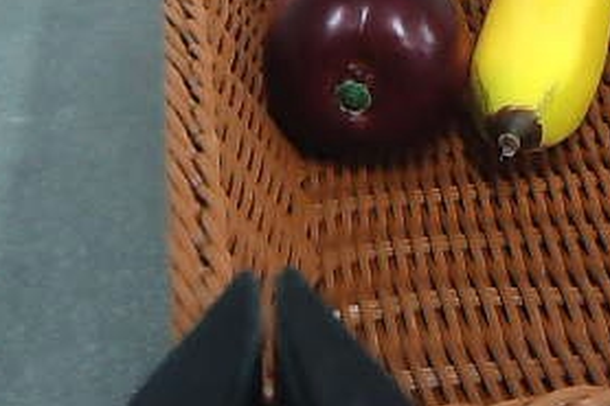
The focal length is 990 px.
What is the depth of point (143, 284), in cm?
29.4
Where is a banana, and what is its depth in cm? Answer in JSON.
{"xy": [543, 42], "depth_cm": 29.7}
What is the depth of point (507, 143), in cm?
27.8
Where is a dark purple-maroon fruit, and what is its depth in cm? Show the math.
Pixel: (367, 58)
Endpoints: (266, 52), (470, 52)
Apparent span = 470 − 266 = 204 px
Physical span ≈ 6.2 cm
Depth = focal length × physical span ÷ apparent span = 990 × 6.2 ÷ 204 = 30.1 cm
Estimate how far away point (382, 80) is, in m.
0.29
